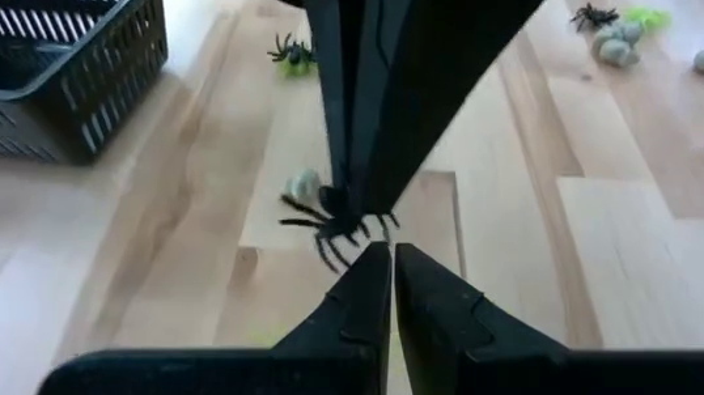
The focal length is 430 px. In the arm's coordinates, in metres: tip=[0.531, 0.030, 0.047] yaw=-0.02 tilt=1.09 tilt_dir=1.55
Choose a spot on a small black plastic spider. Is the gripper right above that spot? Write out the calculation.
Small black plastic spider: at (590, 15)
Going straight down, the gripper lands at: (386, 334)
Error right in the picture ≈ 0.139 m
Error up in the picture ≈ 0.200 m
Picture right, in the arm's axes = (cos(yaw), sin(yaw)) = (cos(-0.02), sin(-0.02)) = (1.000, -0.020)
Picture up, in the arm's axes = (-sin(yaw), cos(yaw)) = (0.020, 1.000)
Move = error right × picture right + error up × picture up = 0.139 × (1.000, -0.020) + 0.200 × (0.020, 1.000) = (0.143, 0.197) m
Target = tip + move = (0.531, 0.030) + (0.143, 0.197) = (0.674, 0.227) m
Distance to move = √(0.143² + 0.197²) = 0.243 m
Lined up (within 0.02 m)? 0.243 ≥ 0.02, so no
